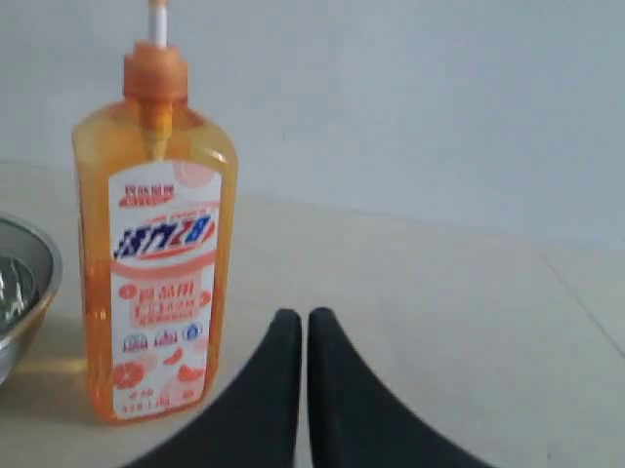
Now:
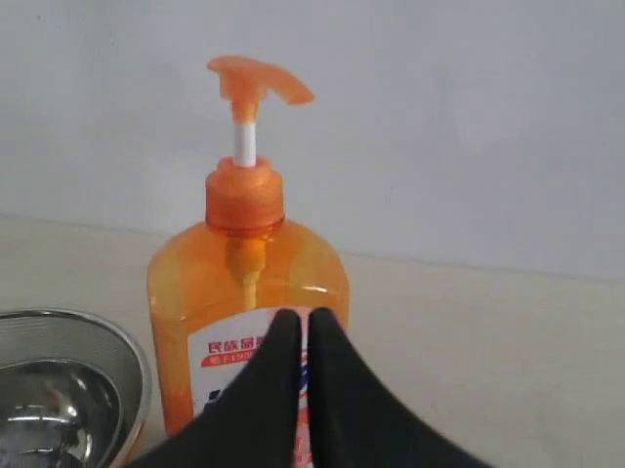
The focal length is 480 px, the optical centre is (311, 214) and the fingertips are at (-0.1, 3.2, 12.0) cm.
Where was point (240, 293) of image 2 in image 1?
[152, 148]
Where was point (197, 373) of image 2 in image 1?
[115, 211]
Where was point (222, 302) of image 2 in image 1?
[137, 154]
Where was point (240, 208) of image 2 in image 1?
[153, 79]
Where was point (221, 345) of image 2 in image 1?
[135, 189]
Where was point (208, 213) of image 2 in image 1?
[125, 85]
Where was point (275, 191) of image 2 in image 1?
[182, 72]
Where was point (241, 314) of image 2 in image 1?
[153, 165]
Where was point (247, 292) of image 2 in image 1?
[157, 148]
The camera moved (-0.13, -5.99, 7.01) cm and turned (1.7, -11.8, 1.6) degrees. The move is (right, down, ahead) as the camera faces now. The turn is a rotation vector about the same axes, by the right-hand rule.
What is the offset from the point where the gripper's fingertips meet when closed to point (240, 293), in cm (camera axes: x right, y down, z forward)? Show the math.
Match in image 1: (152, 148)
Lens distortion: small
With the camera's turn undone = (152, 148) rotated by (-1.7, 11.8, -1.6) degrees = (255, 168)
Shift in y = 168 - 293 = -125 px
Pixels from centre = 168 - 214 = -46 px
Depth = (focal length · move down - pixels from centre · move ahead) / shift = (480 · (-5.99) - (-46) · 7.01) / (-125) = (-2875.2 - (-322.46)) / (-125) = -2552.74 / (-125) = 20.4 cm
Right of the camera = (x - centre x) · depth / focal length = (240 - 311) · 20.4 / 480 = -3.0 cm
Down from the camera = (y - centre y) · depth / focal length = (293 - 214) · 20.4 / 480 = 3.4 cm
From the fingertips = (right, down, depth) - fingertips = (-3.0, 3.4, 20.4) - (-0.1, 3.2, 12.0) = (-2.9, 0.2, 8.4) cm
Is that point where the fingertips would close? no
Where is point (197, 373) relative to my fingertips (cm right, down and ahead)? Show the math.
Match in image 1: (115, 211)
Lens distortion: small
With the camera's turn undone = (115, 211) rotated by (-1.7, 11.8, -1.6) degrees = (223, 229)
Shift in y = 229 - 373 = -144 px
Pixels from centre = 229 - 214 = 15 px
Depth = (focal length · move down - pixels from centre · move ahead) / shift = (480 · (-5.99) - 15 · 7.01) / (-144) = (-2875.2 - 105.15) / (-144) = -2980.35 / (-144) = 20.7 cm
Right of the camera = (x - centre x) · depth / focal length = (197 - 311) · 20.7 / 480 = -4.9 cm
Down from the camera = (y - centre y) · depth / focal length = (373 - 214) · 20.7 / 480 = 6.9 cm
From the fingertips = (right, down, depth) - fingertips = (-4.9, 6.9, 20.7) - (-0.1, 3.2, 12.0) = (-4.8, 3.7, 8.7) cm
Is that point where the fingertips would close? no
